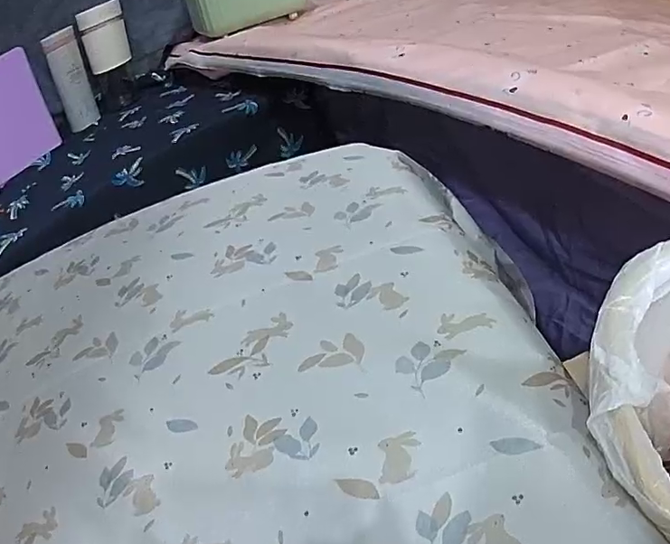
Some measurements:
**Question:** Is the surface at x=285, y=295 nearer to the point the photo was taken from than the surface at x=612, y=382? (Y/N)
**Answer:** N

**Question:** Estimate the true distance between the surface at x=66, y=407 and the surface at x=374, y=315.
**Answer:** 19.1 cm

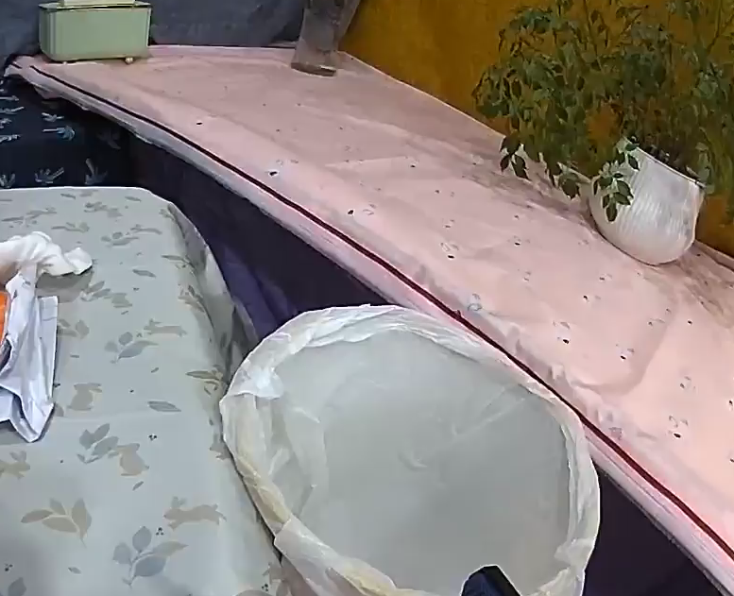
**Question:** Is the surface at x=83, y=352 nearer to the point the photo was taken from than the surface at x=658, y=374? (Y/N)
**Answer:** Y

**Question:** Estimate the true distance between the surface at x=192, y=1 and the surface at x=599, y=339.
**Answer:** 108.6 cm

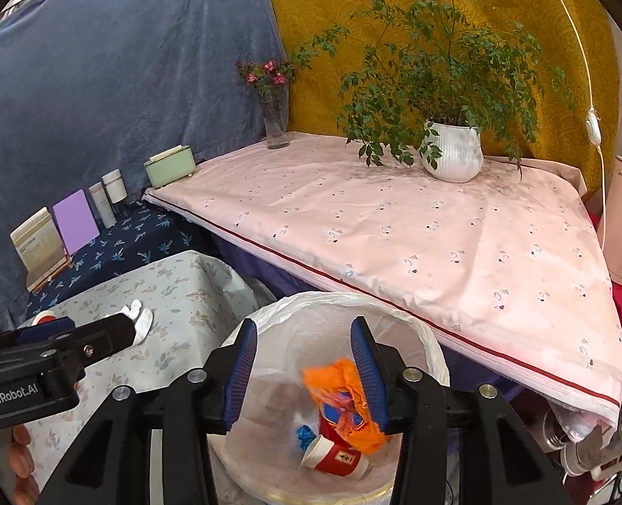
**Question:** Is the surface at x=479, y=67 nearer to the point the photo was taken from than the surface at x=358, y=455? (Y/N)
**Answer:** N

**Question:** Estimate the true distance between the surface at x=479, y=67 and the surface at x=130, y=277.
**Answer:** 92.1 cm

